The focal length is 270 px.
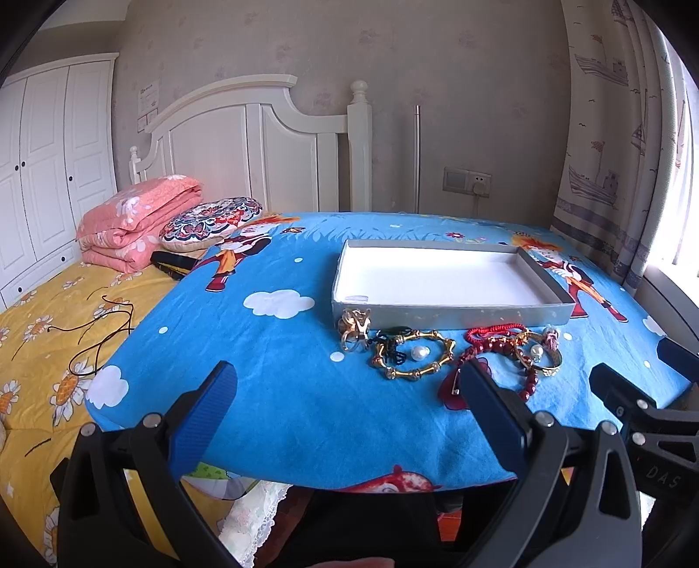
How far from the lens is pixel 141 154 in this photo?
1.20 m

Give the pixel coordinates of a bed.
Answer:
(39, 315)

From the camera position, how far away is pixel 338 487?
0.14m

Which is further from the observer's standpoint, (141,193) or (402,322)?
(141,193)

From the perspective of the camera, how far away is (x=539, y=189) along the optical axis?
76.8 centimetres

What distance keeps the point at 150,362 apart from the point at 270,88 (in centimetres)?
106.3

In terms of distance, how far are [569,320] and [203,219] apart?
2.988ft

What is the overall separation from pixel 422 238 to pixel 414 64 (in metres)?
0.73

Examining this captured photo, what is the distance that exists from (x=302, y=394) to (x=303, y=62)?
114.2 cm

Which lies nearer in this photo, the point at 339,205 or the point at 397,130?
the point at 397,130

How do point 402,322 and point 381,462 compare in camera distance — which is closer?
point 381,462

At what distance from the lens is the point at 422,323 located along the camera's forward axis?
0.27 meters

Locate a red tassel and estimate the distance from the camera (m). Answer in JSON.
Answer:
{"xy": [450, 389], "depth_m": 0.201}

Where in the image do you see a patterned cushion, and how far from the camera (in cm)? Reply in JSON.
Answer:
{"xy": [210, 219], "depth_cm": 72.9}

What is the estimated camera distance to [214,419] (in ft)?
0.27

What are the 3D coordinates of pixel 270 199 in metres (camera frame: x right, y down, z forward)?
(-0.334, -0.376, 1.071)

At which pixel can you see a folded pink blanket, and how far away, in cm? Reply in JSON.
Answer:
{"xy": [136, 219], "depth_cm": 77.5}

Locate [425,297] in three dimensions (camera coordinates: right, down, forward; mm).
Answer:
(93, 11, 320)

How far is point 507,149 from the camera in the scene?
74.5 centimetres

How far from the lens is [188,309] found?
0.31 m

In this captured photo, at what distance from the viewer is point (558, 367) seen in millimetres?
191
